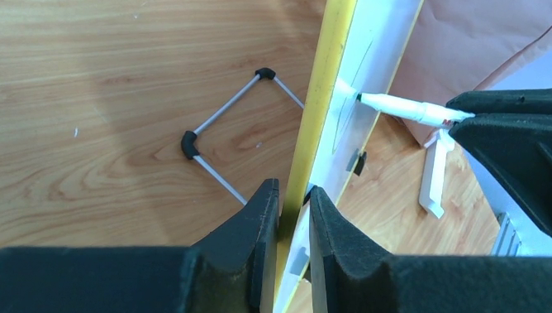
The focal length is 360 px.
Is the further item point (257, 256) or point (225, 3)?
point (225, 3)

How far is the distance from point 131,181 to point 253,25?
243 millimetres

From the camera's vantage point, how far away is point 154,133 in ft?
0.97

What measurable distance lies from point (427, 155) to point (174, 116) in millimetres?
456

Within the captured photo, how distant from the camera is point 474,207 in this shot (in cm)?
67.8

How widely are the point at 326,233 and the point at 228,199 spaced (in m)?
0.24

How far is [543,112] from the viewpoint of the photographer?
6.03 inches

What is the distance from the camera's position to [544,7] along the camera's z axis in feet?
1.08

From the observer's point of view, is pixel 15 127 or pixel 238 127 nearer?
pixel 15 127

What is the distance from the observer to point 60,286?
0.03m

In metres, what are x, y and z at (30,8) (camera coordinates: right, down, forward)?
(-0.178, -0.107, 0.263)

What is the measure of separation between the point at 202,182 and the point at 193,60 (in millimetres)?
121

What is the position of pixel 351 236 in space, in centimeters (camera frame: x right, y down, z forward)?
(1.9, 2.0, 8.9)

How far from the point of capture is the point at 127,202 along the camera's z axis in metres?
0.26

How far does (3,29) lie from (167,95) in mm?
117

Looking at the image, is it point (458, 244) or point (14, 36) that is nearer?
point (14, 36)

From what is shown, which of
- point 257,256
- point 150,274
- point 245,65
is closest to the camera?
point 150,274

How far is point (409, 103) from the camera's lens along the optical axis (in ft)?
0.52

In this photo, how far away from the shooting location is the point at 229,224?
9.7 centimetres

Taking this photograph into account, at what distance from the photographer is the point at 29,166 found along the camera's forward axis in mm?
232

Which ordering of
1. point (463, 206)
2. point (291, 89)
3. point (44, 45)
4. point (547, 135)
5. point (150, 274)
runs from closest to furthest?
1. point (150, 274)
2. point (547, 135)
3. point (44, 45)
4. point (291, 89)
5. point (463, 206)

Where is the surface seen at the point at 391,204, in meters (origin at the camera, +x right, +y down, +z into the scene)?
(0.160, 0.067, 0.488)

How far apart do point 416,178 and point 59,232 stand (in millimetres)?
488
